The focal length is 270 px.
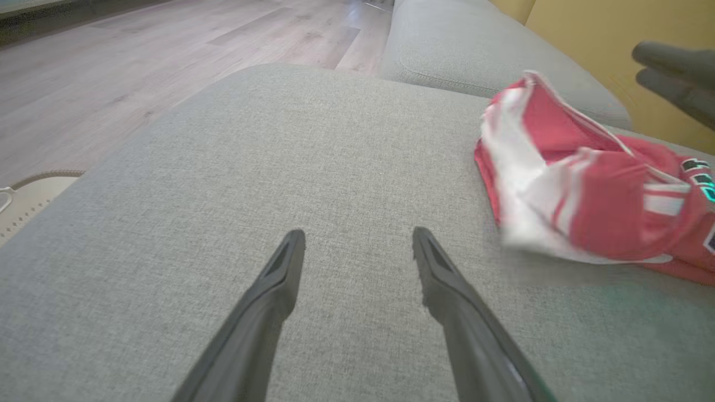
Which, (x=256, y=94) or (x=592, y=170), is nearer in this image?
(x=592, y=170)

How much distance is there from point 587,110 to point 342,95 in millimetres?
538

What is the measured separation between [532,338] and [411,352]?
2.78 inches

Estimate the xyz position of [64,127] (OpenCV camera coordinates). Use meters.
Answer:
(-0.924, -0.273, 0.811)

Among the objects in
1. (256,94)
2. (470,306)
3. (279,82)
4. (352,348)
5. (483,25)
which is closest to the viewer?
(470,306)

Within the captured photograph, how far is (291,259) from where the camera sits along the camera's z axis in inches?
3.48

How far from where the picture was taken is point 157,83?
3.499 feet

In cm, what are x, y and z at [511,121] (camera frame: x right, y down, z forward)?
(11.5, -6.9, 20.3)

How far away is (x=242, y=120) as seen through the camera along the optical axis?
26.7cm

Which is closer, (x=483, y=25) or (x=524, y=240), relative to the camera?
(x=524, y=240)

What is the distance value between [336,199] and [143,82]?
1.306 meters

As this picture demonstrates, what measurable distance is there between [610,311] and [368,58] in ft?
5.784

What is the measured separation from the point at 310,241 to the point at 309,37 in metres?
1.981

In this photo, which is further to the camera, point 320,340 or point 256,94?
point 256,94

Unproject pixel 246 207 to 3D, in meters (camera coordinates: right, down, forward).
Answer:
(-0.077, -0.004, 0.189)

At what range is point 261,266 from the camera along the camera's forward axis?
0.162m

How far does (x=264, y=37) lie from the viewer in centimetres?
162.7

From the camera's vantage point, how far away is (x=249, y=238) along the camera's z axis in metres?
0.174

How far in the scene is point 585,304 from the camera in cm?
16.5

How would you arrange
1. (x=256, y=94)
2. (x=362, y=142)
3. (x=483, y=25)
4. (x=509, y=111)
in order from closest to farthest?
(x=509, y=111) < (x=362, y=142) < (x=256, y=94) < (x=483, y=25)

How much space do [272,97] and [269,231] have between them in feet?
0.657

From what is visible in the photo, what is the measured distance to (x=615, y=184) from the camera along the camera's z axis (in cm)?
14.4

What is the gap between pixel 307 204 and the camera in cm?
19.5
